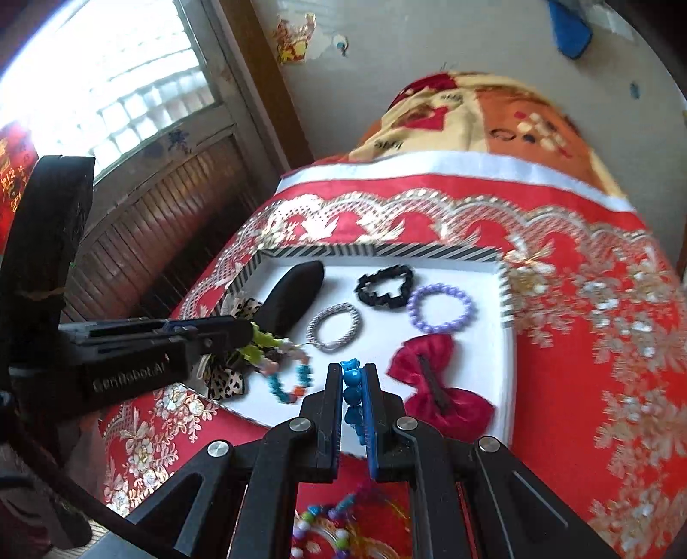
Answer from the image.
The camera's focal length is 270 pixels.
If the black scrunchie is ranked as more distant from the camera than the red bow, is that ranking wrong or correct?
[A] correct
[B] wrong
A

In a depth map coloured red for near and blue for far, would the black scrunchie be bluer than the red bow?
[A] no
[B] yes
B

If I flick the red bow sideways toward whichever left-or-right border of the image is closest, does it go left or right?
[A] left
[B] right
B

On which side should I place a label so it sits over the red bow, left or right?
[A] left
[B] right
B

